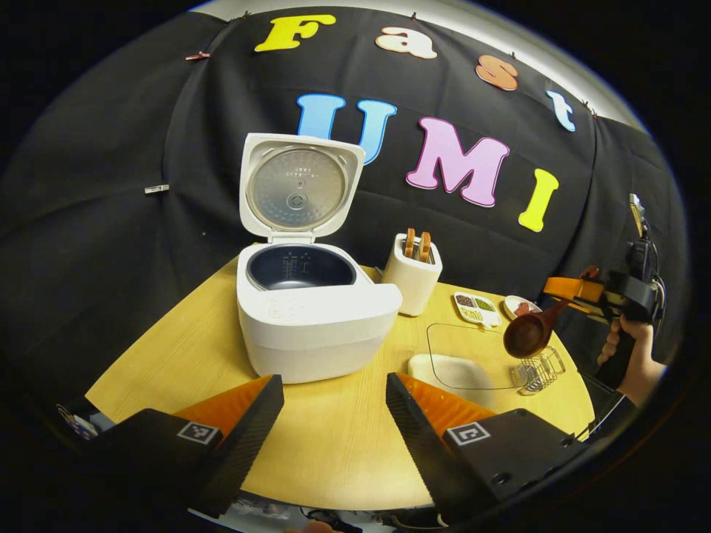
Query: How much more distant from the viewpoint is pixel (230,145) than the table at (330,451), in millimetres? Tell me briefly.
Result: Pixel (230,145) is 396 mm farther back.
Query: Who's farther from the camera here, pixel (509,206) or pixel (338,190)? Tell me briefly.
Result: Farther: pixel (509,206)
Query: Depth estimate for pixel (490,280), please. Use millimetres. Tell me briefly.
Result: The depth is 899 mm.
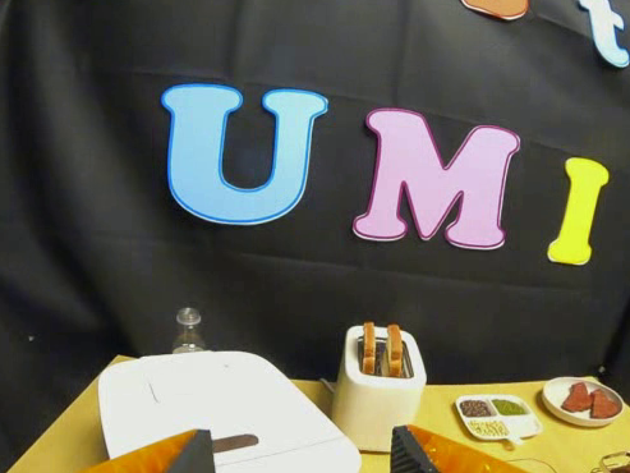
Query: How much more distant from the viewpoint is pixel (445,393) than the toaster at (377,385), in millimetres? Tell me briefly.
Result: Pixel (445,393) is 222 mm farther back.
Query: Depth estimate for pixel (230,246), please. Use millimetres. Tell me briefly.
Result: The depth is 814 mm.
